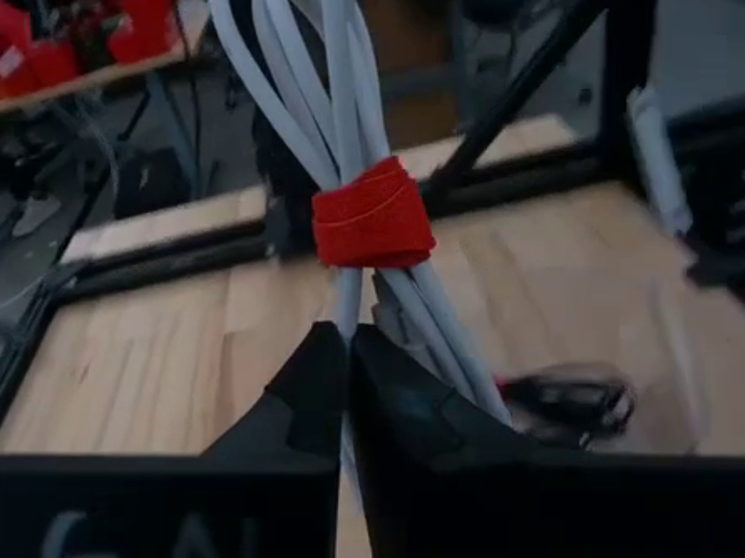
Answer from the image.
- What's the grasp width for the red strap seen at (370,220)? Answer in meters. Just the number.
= 0.021
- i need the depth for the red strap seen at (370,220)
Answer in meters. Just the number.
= 0.096
